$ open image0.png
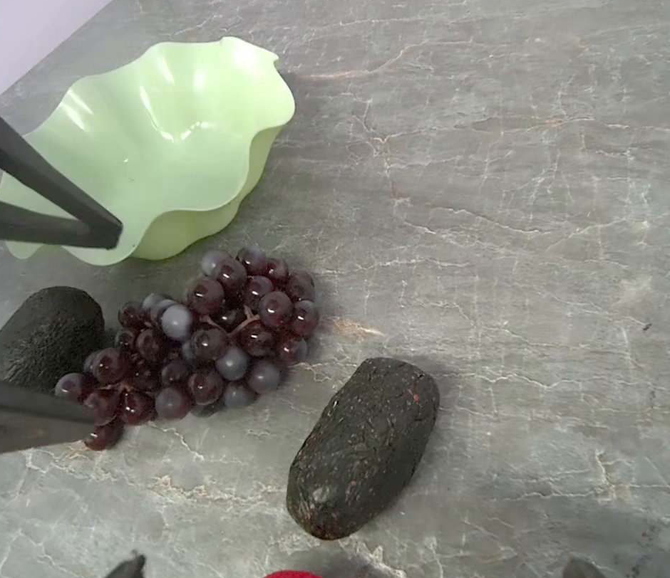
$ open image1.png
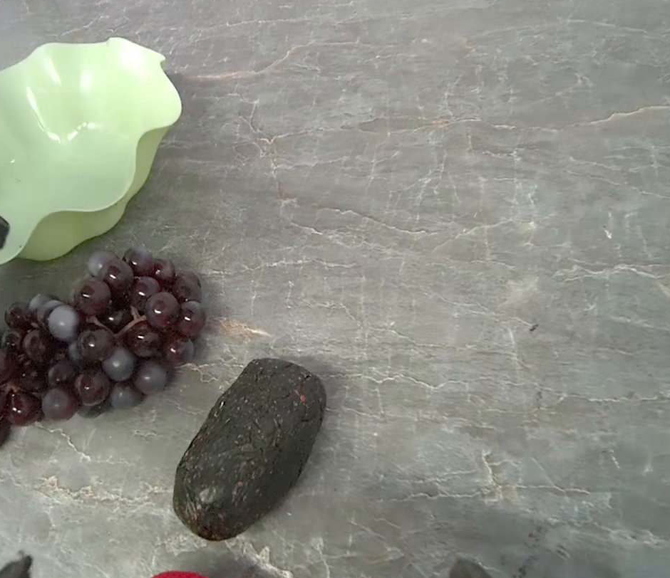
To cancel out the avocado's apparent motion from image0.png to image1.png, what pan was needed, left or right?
left
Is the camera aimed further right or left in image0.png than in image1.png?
left
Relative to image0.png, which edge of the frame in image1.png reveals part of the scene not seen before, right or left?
right
